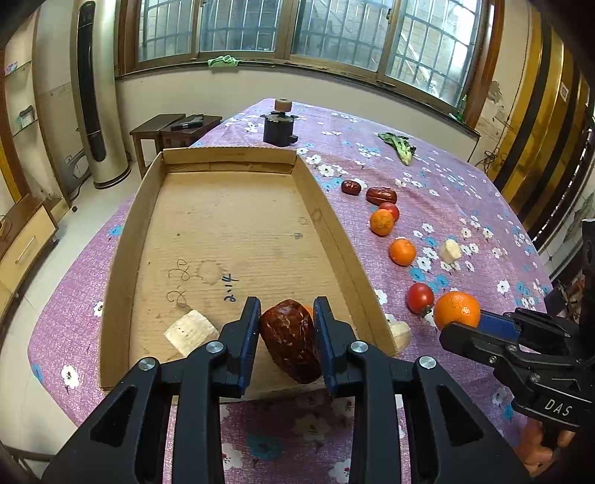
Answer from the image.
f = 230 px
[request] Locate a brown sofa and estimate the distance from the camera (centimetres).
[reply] I don't see any brown sofa in this image.
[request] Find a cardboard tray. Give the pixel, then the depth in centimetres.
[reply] [231, 238], 23 centimetres
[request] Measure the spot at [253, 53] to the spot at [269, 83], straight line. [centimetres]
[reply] around 29 centimetres
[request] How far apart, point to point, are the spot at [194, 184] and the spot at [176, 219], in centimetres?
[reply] around 7 centimetres
